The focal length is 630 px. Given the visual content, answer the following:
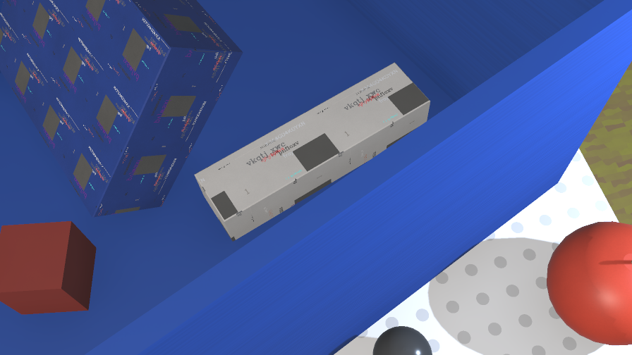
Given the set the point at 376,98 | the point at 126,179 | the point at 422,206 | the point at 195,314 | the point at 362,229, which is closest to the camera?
the point at 195,314

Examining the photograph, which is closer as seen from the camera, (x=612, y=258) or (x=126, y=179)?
(x=612, y=258)

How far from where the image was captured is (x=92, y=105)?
1.465 ft

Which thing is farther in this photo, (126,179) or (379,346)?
(126,179)

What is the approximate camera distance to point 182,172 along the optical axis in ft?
1.710

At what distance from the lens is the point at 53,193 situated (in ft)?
1.700

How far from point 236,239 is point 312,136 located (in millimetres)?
99

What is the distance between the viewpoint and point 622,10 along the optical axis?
0.300 metres

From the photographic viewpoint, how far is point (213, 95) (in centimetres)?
44.4

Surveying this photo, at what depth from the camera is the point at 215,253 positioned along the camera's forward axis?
0.485 metres

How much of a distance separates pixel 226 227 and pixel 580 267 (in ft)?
0.795

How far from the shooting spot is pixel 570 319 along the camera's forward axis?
16.18 inches

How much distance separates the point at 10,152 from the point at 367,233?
1.236 feet

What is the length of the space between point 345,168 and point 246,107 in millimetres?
110

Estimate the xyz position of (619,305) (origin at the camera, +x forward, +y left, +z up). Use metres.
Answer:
(0.386, -0.185, -0.078)

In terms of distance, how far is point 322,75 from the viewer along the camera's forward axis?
0.562 metres

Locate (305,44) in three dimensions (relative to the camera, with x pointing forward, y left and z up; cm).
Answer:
(58.0, 1.0, 12.2)

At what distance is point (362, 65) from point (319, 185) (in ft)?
0.428

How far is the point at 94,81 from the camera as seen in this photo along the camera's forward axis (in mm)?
441

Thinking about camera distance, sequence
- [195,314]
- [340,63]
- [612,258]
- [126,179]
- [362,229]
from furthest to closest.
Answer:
[340,63] → [126,179] → [612,258] → [362,229] → [195,314]

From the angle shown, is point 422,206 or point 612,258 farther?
point 612,258

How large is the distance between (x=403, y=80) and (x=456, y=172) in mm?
207

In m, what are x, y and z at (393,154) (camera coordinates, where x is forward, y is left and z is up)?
(0.269, -0.033, 0.010)
